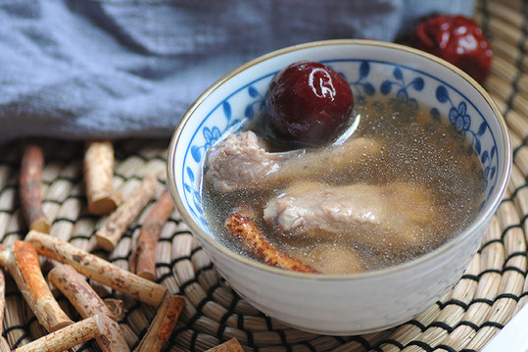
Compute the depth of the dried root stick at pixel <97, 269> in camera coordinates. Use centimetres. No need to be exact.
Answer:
~34 centimetres
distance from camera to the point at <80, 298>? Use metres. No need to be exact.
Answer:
~0.33 metres
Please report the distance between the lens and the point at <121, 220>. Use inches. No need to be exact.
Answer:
~14 inches
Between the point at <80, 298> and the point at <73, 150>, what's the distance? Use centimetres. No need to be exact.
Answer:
~9 centimetres
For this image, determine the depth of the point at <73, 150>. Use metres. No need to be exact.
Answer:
~0.41 metres
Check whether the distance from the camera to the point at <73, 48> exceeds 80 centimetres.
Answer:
no
